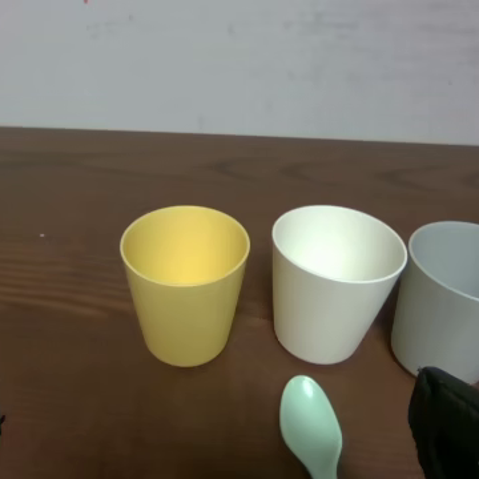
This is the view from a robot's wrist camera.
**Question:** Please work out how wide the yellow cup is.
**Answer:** About 6.6 centimetres

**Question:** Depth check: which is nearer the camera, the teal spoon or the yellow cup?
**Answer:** The teal spoon

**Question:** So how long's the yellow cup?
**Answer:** About 10.1 centimetres

